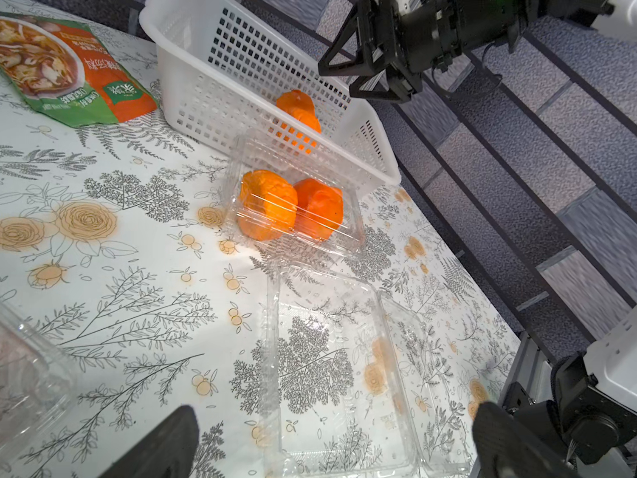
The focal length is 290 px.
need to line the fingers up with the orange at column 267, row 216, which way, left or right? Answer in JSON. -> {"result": "left"}
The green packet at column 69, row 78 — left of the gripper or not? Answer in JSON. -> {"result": true}
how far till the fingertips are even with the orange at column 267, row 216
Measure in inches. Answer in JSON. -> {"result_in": 8.6}
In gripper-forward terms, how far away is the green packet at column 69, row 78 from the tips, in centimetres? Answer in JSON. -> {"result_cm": 27.7}
